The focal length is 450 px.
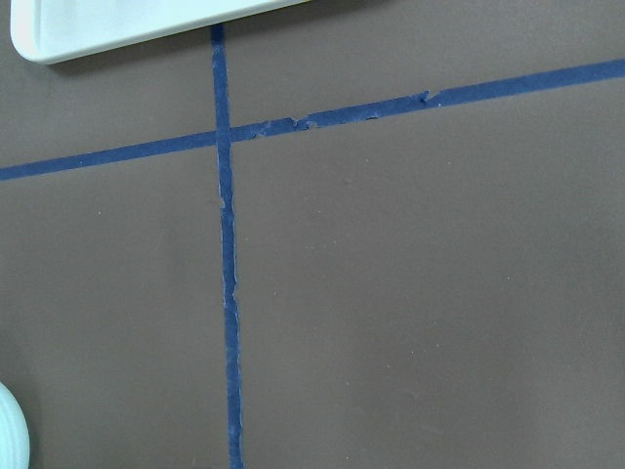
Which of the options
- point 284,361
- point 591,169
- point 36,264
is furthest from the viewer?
point 36,264

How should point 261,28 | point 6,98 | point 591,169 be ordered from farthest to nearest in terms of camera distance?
point 6,98, point 261,28, point 591,169

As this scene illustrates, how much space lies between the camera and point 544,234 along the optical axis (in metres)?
0.242

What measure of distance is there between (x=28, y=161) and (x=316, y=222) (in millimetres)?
235

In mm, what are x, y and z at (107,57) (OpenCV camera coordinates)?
(-152, -130, 333)

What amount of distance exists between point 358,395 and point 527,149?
0.168 metres

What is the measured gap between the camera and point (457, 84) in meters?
0.261

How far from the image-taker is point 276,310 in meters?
0.279

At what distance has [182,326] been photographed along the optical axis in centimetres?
29.6

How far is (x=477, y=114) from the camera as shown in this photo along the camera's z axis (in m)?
0.257

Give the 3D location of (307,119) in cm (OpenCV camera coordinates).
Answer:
(-0.4, -7.2, 28.5)

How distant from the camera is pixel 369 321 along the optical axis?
0.863 feet

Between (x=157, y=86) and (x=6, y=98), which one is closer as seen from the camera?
(x=157, y=86)

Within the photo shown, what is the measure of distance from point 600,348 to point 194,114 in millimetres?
278

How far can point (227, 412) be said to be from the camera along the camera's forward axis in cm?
28.2

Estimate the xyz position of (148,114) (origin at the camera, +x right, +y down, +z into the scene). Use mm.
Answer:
(-116, -83, 318)

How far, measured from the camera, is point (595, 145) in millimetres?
239

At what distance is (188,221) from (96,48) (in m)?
0.147

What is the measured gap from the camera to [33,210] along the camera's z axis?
13.36 inches

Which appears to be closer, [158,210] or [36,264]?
[158,210]

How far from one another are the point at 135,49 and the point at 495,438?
342 mm

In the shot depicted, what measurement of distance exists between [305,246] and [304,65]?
0.116 metres

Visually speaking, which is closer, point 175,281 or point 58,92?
point 175,281
